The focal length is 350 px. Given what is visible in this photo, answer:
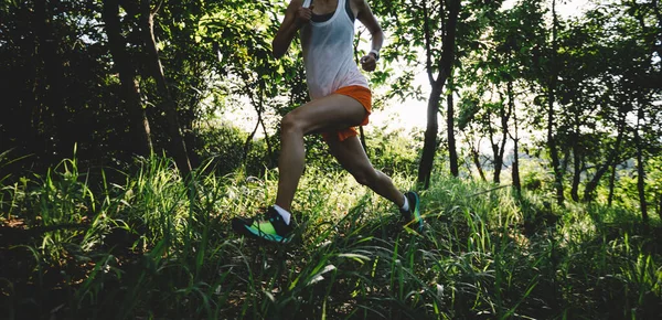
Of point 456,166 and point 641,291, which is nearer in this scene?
point 641,291

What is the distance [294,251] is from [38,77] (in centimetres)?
343

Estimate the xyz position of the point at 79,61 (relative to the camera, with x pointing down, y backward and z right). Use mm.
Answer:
(-1077, -3789, -2737)

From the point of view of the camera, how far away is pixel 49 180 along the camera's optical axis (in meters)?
1.76

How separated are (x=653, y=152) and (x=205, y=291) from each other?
1247 centimetres

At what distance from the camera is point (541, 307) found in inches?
64.9

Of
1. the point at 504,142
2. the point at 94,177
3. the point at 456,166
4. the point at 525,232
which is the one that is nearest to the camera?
the point at 94,177

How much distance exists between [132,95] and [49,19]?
1686mm

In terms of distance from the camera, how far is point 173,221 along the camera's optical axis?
6.57 ft

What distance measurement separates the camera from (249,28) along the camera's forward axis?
12.3ft

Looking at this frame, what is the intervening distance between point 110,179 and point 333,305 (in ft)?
9.22

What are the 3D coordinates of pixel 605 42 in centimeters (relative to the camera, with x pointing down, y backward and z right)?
(-319, -945, 745)

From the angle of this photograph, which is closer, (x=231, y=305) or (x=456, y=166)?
(x=231, y=305)

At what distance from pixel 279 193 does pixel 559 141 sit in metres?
13.3

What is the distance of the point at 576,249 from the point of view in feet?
7.47

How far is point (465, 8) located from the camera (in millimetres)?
4766

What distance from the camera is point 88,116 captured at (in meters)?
3.98

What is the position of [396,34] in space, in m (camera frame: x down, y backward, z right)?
(-2.07, -5.75, 1.09)

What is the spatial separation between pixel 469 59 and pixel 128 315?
6347 millimetres

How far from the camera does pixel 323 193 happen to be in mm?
3373

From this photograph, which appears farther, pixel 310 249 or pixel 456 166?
pixel 456 166

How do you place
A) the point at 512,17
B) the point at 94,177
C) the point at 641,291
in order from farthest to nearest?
the point at 512,17 → the point at 94,177 → the point at 641,291

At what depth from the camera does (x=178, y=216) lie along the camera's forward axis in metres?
2.10
